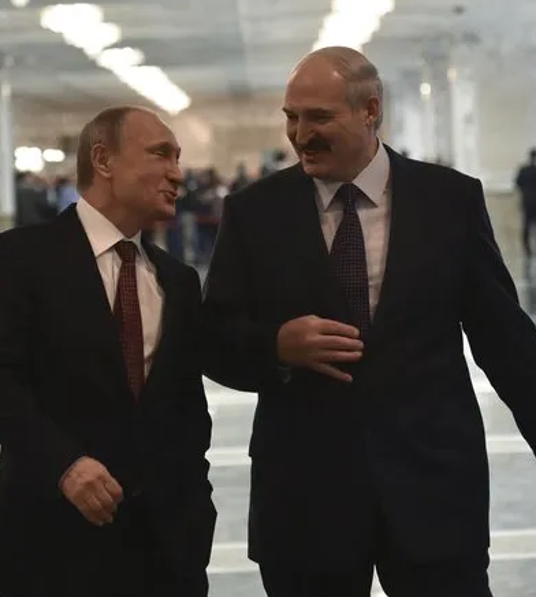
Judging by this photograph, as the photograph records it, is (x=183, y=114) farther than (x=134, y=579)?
Yes

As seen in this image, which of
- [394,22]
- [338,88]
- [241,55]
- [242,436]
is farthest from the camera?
[241,55]

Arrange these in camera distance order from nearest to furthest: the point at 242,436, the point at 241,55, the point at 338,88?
the point at 338,88
the point at 242,436
the point at 241,55

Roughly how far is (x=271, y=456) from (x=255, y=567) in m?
2.70

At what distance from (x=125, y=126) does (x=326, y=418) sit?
663mm

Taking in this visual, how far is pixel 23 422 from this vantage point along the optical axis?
2.80 m

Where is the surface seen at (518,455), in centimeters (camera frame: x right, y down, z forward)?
(126, 79, 790)

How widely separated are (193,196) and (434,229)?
24.7 meters

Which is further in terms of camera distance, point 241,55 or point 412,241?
point 241,55

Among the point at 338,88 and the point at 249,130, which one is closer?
the point at 338,88

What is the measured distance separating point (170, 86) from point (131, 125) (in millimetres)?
33204

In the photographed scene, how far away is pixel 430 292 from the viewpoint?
3.01 metres

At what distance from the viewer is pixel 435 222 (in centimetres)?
304

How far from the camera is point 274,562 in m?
3.03

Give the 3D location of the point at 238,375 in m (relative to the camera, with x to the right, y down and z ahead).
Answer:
(-0.06, 0.15, 2.99)

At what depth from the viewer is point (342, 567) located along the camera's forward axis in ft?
9.68

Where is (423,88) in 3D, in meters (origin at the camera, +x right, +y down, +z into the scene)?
(2.89, -3.90, 29.25)

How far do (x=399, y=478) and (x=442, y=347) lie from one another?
273 millimetres

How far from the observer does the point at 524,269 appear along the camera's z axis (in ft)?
71.0

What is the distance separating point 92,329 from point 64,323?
0.05 m

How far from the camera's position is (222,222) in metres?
3.08

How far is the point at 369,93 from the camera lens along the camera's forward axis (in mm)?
2962

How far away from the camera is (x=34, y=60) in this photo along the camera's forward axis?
91.5 ft
